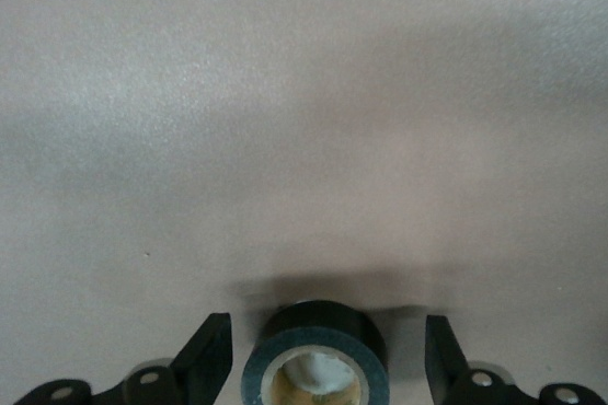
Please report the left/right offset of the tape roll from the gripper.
Left: 0.4 cm

